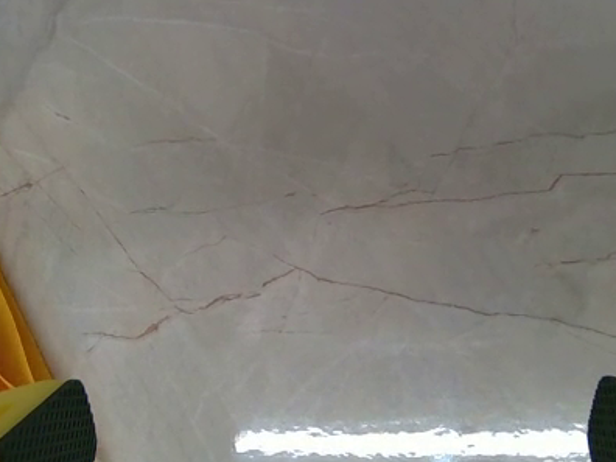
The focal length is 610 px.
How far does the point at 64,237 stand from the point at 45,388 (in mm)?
90

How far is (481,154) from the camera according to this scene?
12.3 centimetres

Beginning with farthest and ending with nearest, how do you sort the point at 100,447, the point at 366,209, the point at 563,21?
the point at 100,447 > the point at 366,209 > the point at 563,21

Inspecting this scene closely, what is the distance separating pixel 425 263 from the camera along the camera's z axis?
0.132m

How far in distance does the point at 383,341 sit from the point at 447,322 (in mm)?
15

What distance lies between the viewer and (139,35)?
0.149 meters

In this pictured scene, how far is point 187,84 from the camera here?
0.480 ft

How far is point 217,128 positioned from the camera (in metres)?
0.145

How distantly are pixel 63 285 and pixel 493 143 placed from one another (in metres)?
0.122

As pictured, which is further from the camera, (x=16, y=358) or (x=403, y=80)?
(x=16, y=358)

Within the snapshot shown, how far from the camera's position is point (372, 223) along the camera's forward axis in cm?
13.5

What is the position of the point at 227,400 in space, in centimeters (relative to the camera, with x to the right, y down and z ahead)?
(-2.0, 4.3, 15.9)

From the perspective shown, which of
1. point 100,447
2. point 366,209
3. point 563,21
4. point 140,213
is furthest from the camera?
point 100,447

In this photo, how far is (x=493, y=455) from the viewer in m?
0.134

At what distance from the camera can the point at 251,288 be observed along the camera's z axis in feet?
0.493

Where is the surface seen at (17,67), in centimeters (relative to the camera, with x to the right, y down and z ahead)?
(-7.9, -4.5, 16.6)

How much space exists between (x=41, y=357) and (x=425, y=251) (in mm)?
118

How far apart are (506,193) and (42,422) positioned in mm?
91

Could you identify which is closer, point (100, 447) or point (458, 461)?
point (458, 461)

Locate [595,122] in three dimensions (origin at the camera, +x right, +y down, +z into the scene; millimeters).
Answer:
(55, -21, 113)

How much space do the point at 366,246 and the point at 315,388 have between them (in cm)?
3.8

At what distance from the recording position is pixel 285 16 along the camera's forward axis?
0.133 metres
